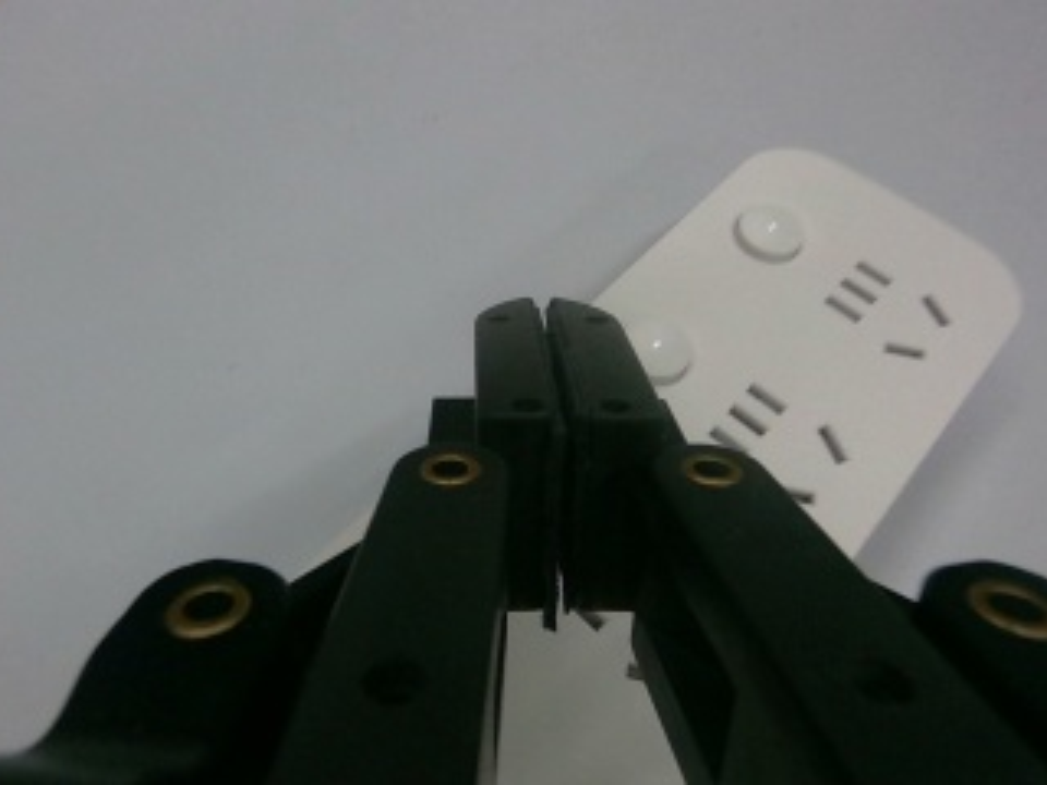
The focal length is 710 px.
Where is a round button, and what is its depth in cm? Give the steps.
Pixel: (767, 224)
Endpoints: (737, 233), (799, 233)
Apparent size = 799 - 737 = 62 px
Physical size ≈ 1.4 cm
Distance from the camera = focal length · physical size / apparent size = 710 · 1.4 / 62 = 16.0 cm
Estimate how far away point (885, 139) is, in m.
0.218
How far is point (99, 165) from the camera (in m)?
0.212
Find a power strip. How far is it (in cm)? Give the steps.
Pixel: (816, 312)
Endpoints: (674, 225), (947, 423)
Apparent size = √((947 - 674)² + (423 - 225)²) = 337 px
Physical size ≈ 6.8 cm
Distance from the camera = focal length · physical size / apparent size = 710 · 6.8 / 337 = 14.3 cm
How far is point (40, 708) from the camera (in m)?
0.139
